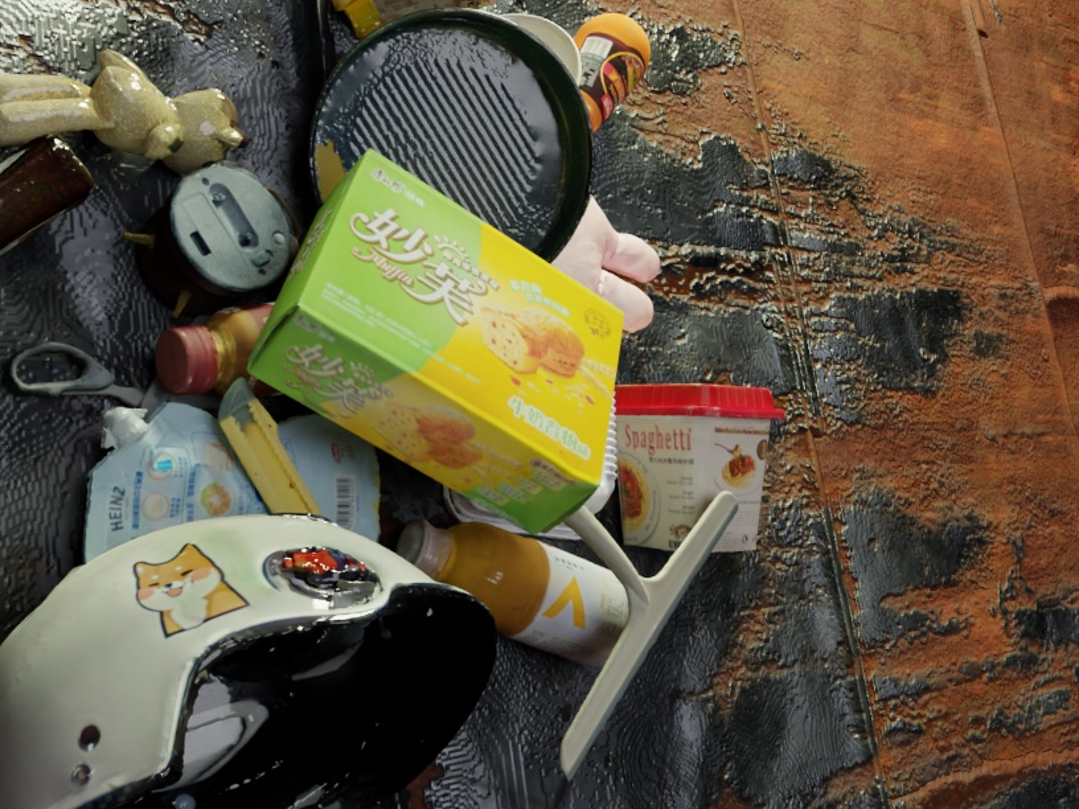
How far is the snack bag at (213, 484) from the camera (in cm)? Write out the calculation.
Edge pixels: (87, 486), (379, 463)
Physical span ≈ 17.3 cm
Span in the image = √((379 - 87)² + (486 - 463)²) = 293 px
Focal length ≈ 1210 px
Depth = focal length × physical span / span in the image = 1210 × 17.3 / 293 = 71.4 cm
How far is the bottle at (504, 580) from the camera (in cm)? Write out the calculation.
Edge pixels: (399, 540), (623, 628)
Physical span ≈ 16.3 cm
Span in the image = √((623 - 399)² + (628 - 540)²) = 241 px
Depth = focal length × physical span / span in the image = 1210 × 16.3 / 241 = 81.8 cm
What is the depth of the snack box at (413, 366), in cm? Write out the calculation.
Edge pixels: (279, 290), (603, 473)
Physical span ≈ 22.7 cm
Span in the image = √((603 - 279)² + (473 - 290)²) = 372 px
Depth = focal length × physical span / span in the image = 1210 × 22.7 / 372 = 73.8 cm
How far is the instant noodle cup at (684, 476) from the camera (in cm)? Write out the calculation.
Edge pixels: (616, 416), (784, 416)
Physical span ≈ 12.9 cm
Span in the image = 784 - 616 = 168 px
Depth = focal length × physical span / span in the image = 1210 × 12.9 / 168 = 92.9 cm
